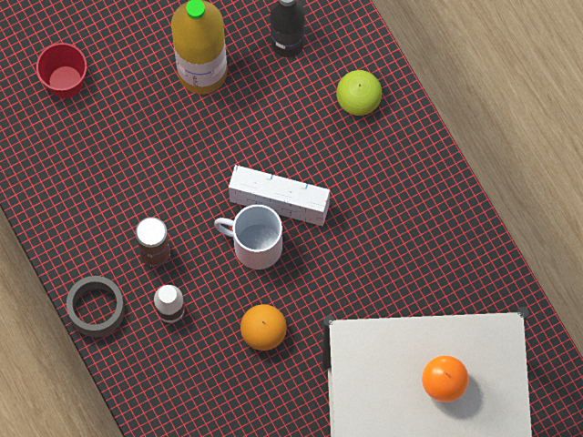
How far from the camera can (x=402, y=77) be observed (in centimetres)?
461.8

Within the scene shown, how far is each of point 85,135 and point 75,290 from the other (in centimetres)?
29.9

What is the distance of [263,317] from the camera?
4423 mm

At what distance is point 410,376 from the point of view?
4.151 metres

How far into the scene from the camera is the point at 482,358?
4.159m

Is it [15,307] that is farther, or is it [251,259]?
[15,307]

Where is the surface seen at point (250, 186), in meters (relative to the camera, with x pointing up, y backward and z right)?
(0.055, -4.471, -0.071)

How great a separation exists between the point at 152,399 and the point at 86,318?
183 mm

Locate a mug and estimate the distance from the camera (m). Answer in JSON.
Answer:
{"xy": [255, 236], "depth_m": 4.533}

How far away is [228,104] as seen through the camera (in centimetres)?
460.6

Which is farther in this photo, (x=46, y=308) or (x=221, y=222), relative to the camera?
(x=46, y=308)

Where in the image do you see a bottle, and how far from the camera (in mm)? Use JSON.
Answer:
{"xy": [199, 46], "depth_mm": 4385}

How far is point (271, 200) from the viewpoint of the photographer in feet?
14.697

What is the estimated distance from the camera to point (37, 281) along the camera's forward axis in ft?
17.519

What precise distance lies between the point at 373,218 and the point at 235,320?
0.299 meters

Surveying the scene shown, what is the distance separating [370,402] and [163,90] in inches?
30.87

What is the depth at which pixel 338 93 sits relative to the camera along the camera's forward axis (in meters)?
4.557

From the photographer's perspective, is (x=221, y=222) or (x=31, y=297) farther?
(x=31, y=297)

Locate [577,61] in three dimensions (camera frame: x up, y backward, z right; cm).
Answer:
(32.8, -547.0, 59.7)
